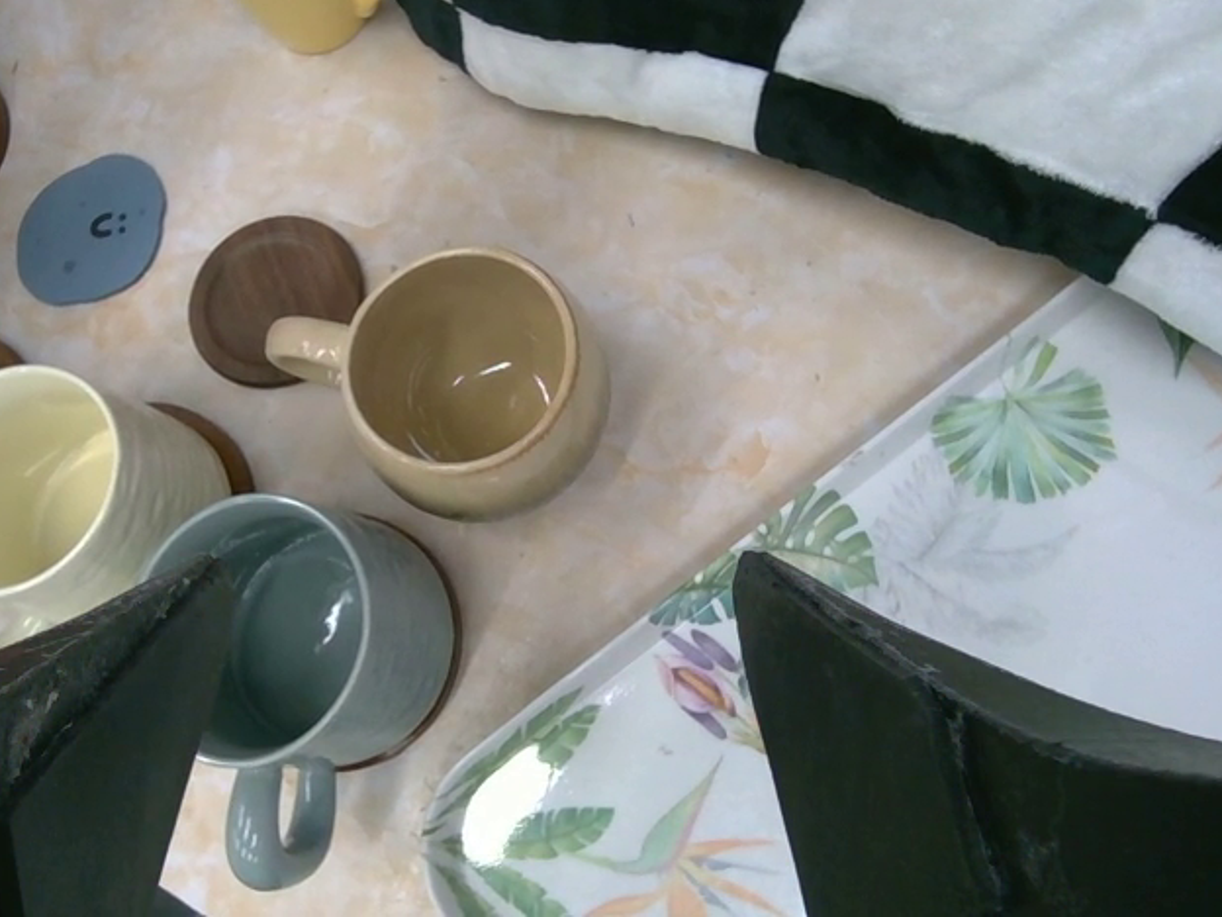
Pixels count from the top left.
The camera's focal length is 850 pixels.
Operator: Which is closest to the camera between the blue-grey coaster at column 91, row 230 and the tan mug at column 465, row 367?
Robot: The nearer one is the tan mug.
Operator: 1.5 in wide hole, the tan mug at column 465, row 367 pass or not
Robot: Nope.
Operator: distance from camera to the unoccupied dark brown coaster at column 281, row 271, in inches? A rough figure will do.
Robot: 16 in, roughly.
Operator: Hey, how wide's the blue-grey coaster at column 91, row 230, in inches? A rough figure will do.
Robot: Probably around 3 in.
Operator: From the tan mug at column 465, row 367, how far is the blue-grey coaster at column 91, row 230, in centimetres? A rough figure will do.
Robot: My estimate is 23 cm.
